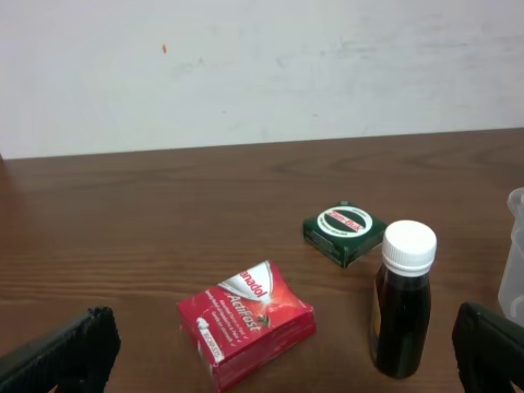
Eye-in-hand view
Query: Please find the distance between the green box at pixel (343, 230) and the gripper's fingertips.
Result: Around 27.0 cm.
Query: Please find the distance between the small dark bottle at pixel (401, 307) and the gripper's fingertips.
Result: Around 14.8 cm.
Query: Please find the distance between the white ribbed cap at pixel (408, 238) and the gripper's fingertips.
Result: Around 13.7 cm.
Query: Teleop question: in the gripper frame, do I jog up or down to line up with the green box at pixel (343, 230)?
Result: Down.
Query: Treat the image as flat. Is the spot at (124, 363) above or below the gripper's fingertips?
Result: Below.
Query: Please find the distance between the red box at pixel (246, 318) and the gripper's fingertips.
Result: Around 17.8 cm.
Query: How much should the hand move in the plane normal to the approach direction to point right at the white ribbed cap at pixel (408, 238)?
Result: Right by 7.8 cm; down by 4.1 cm.
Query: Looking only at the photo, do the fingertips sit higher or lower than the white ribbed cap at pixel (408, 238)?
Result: Lower.
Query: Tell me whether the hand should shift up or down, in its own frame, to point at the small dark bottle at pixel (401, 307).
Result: Down.
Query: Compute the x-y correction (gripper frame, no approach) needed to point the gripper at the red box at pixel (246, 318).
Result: Left by 2.2 cm; down by 12.4 cm.
